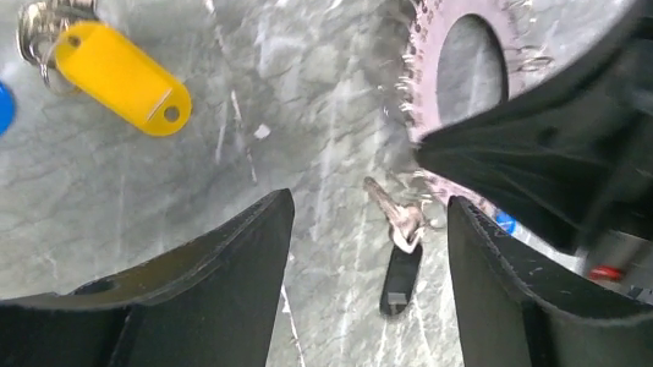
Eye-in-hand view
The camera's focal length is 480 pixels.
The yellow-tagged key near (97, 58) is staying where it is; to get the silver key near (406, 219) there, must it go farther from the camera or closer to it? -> closer
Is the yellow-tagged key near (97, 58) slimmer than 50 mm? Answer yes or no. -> yes
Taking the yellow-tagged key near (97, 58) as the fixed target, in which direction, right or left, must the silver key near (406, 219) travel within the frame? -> left
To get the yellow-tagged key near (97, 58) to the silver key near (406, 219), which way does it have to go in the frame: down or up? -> down
